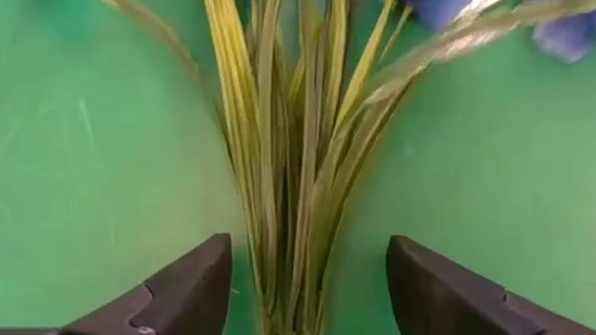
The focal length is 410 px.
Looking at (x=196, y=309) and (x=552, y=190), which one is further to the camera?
(x=552, y=190)

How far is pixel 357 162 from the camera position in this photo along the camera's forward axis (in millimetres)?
120

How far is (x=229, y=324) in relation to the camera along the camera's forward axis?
0.110 m

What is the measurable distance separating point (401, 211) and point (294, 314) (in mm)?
42

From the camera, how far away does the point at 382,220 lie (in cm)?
11.8

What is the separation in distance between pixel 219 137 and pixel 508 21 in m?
0.091

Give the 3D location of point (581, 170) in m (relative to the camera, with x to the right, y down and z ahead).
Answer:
(0.081, 0.001, 0.123)

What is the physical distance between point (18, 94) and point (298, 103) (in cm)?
9.6

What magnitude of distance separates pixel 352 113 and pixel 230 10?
4.7cm

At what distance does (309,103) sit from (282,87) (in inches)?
0.40

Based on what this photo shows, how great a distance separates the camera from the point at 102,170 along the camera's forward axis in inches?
4.87

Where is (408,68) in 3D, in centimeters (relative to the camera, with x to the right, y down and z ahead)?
(3.1, -2.8, 12.1)

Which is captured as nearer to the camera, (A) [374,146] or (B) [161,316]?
(B) [161,316]

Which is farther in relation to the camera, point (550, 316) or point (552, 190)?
point (552, 190)

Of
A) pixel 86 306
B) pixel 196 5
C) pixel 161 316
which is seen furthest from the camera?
pixel 196 5

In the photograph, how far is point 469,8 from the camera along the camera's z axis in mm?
123

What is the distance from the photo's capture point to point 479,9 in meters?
0.124

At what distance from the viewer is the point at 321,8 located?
4.88 inches

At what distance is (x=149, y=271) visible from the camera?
115 mm

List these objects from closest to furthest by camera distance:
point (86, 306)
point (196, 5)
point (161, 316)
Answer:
point (161, 316) → point (86, 306) → point (196, 5)

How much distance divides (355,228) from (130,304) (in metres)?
0.069

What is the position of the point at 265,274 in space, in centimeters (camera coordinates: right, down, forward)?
(-0.9, 2.9, 11.0)

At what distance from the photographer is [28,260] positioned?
0.115 m
